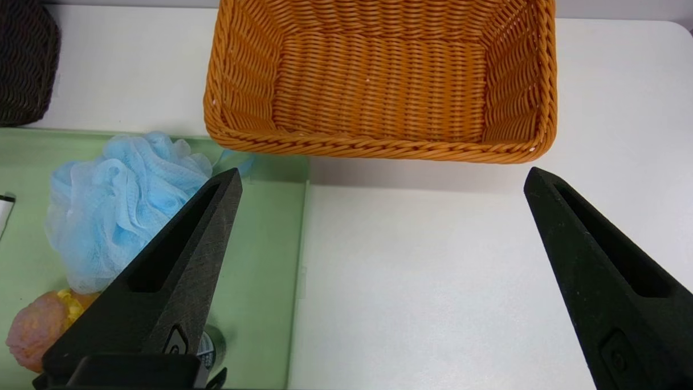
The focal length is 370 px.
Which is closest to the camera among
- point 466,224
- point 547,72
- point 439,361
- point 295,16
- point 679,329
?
point 679,329

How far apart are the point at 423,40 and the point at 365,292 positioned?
0.28m

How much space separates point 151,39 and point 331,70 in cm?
22.5

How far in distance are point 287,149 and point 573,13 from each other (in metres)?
0.36

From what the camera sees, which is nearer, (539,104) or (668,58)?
(539,104)

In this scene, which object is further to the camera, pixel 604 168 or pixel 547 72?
pixel 604 168

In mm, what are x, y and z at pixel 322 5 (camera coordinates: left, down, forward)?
(25, -198, 386)

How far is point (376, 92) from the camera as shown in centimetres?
39.9

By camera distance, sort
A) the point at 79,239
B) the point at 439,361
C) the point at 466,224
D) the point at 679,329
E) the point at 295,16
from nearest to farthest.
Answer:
the point at 679,329 < the point at 79,239 < the point at 439,361 < the point at 466,224 < the point at 295,16

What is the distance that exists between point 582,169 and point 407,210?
0.618ft

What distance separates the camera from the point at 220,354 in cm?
35.6

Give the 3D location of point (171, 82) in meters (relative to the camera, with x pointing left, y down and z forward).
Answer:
(0.202, -0.129, 0.427)

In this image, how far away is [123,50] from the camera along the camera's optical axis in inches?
17.33

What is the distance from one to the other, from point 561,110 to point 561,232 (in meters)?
0.36

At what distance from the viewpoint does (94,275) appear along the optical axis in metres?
0.29

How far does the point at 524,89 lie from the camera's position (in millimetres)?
328

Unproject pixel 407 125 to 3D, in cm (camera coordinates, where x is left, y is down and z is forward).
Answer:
(-6.4, -7.3, 38.9)

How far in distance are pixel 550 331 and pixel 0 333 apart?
54.5cm

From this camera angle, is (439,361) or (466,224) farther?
(466,224)

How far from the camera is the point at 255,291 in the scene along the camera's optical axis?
1.212ft

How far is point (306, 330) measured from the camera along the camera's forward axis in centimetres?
36.0

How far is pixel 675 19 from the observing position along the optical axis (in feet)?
1.34

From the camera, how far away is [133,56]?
438 millimetres
